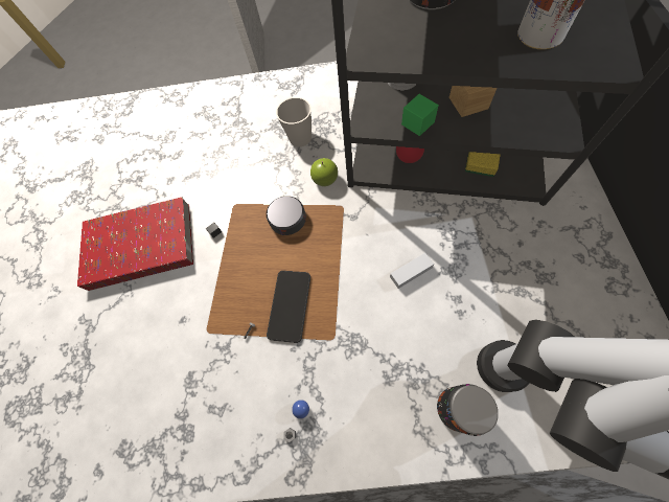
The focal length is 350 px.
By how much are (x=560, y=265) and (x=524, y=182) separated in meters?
0.192

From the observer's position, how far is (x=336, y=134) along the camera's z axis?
882 millimetres

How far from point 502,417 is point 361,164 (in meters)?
0.580

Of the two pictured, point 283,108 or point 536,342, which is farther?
point 283,108

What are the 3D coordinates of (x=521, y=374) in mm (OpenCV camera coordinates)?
(262, 174, 489)

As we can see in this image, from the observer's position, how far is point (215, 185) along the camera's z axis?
850mm

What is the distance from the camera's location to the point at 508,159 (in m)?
0.787

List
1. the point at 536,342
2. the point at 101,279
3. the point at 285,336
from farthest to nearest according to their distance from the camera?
the point at 101,279, the point at 285,336, the point at 536,342

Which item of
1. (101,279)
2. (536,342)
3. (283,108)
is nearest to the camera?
(536,342)

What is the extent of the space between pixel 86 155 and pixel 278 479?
0.918 m

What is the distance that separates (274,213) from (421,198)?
331 mm

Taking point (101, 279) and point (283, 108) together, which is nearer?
point (101, 279)

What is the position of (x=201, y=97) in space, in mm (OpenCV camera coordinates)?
(-374, -429, 978)

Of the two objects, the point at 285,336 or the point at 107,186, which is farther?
the point at 107,186

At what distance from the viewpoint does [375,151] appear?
32.63 inches

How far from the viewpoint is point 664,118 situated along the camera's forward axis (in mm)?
597

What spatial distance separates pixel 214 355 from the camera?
68.3 cm

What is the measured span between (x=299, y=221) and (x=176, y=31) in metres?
2.207

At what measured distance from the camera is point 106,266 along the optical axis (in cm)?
74.8

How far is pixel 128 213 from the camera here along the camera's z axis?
798 millimetres

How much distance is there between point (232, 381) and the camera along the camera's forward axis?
660 mm

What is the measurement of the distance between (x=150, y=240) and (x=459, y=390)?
68.1cm

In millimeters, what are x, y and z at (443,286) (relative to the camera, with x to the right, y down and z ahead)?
(219, 70, 700)
